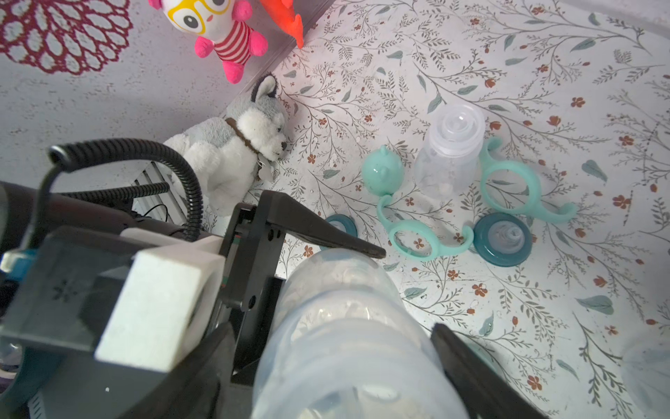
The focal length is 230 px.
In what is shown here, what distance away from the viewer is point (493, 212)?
13.19 inches

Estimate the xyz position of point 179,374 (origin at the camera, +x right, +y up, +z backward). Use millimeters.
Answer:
(-44, -46, -68)

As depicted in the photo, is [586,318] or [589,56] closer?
[586,318]

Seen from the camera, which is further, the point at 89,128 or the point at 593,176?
the point at 89,128

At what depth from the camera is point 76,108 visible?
1.426ft

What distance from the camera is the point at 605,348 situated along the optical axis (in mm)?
266

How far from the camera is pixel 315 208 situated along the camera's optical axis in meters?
0.418

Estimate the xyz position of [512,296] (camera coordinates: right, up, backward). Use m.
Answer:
(0.233, -0.110, -0.303)

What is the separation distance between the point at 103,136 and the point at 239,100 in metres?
0.329

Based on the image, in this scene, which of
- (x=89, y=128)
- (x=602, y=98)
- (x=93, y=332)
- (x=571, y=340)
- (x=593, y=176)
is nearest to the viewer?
(x=93, y=332)

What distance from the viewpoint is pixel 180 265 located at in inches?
2.90

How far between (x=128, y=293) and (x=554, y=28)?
599 millimetres

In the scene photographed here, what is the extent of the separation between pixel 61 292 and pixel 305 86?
1.649 ft

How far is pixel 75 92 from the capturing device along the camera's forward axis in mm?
421

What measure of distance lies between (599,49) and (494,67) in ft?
0.448

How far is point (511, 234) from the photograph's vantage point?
29.6cm

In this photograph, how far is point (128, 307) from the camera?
0.225ft

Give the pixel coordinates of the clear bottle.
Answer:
(344, 308)
